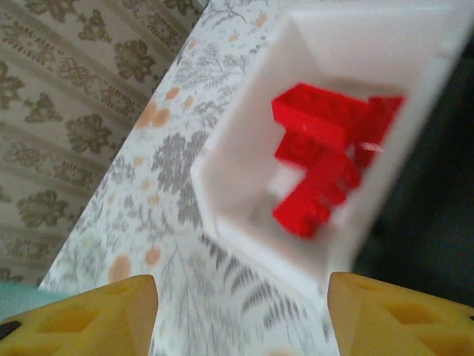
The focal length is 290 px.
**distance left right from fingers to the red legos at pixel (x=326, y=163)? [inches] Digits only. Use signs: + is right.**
2.3

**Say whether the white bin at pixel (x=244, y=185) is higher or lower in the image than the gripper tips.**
higher

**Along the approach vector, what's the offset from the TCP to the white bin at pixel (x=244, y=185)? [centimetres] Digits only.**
13.7

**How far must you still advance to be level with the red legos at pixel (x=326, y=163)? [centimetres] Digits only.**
11.2

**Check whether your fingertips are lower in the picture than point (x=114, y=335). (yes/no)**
no

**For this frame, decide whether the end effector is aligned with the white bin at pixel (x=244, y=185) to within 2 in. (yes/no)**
yes

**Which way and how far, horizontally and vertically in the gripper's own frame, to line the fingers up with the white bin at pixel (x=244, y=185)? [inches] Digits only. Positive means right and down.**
[0.2, 1.2]

